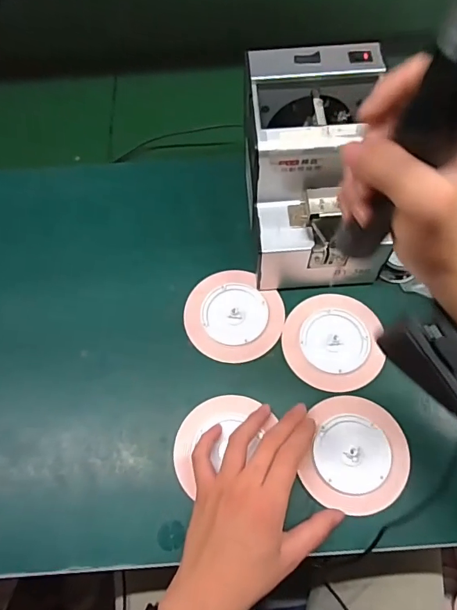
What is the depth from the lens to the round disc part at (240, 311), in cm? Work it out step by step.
Edges: (183, 317), (285, 317)
Physical size across the view ≈ 10.7 cm
Apparent size = 285 − 183 = 102 px
Focal length ≈ 450 px
Distance = focal length × physical size / apparent size = 450 × 10.7 / 102 = 47.2 cm
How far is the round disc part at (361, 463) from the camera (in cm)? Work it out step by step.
Edges: (354, 395), (354, 517)
Physical size across the view ≈ 11.0 cm
Apparent size = 517 − 395 = 122 px
Distance = focal length × physical size / apparent size = 450 × 11.0 / 122 = 40.6 cm
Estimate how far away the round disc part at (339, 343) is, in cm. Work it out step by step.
Edges: (282, 351), (381, 351)
Physical size across the view ≈ 10.0 cm
Apparent size = 381 − 282 = 99 px
Distance = focal length × physical size / apparent size = 450 × 10.0 / 99 = 45.5 cm
